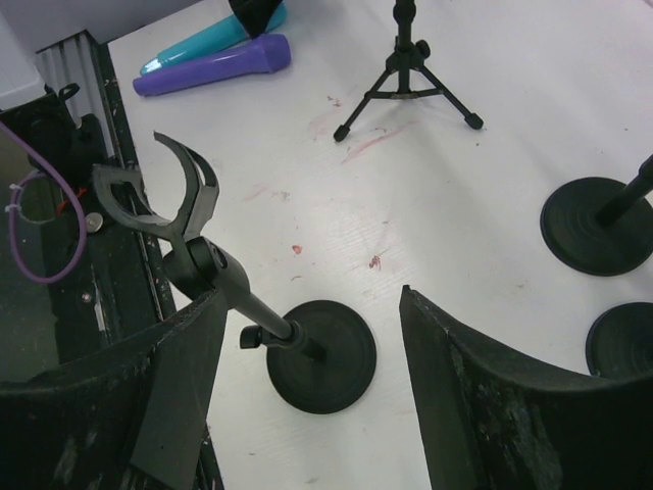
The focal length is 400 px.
* **the point at (511,194) depth value:** 45 cm
* **the point at (511,194) → the point at (419,65) length:** 18 cm
* **the point at (512,126) distance to camera:** 49 cm
* **farther from viewpoint the point at (353,255) vs the point at (101,406):** the point at (353,255)
* **depth to the point at (419,65):** 45 cm
* **the point at (37,137) depth from viewpoint:** 45 cm
* **the point at (162,16) depth from viewpoint:** 70 cm
